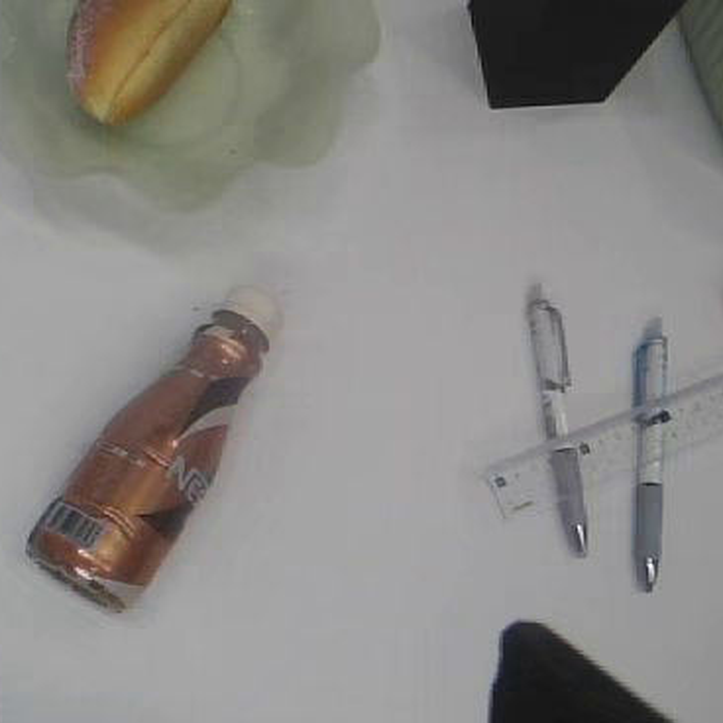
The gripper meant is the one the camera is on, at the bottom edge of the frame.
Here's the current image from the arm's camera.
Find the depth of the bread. From the lens, the bread is about 47.7 centimetres away.
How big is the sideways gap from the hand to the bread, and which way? The lateral offset of the bread from the gripper fingertips is 5.0 centimetres left.
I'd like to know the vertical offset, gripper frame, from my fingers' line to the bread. According to the wrist camera, the bread sits relative to the claw's center line at 8.1 centimetres up.
